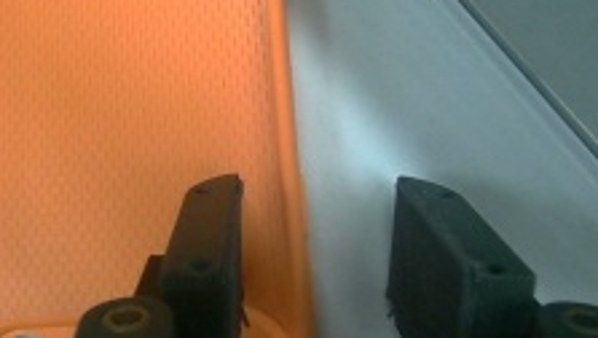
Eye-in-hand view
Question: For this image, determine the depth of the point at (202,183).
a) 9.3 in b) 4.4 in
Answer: b)

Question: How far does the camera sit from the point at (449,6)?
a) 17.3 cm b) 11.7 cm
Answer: b)

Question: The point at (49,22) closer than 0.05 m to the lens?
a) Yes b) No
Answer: b)

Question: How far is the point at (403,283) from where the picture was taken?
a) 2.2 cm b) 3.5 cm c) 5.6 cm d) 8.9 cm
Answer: d)

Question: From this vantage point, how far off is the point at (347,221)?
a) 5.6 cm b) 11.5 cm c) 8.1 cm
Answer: b)

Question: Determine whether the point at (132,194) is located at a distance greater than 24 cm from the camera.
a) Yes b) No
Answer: b)

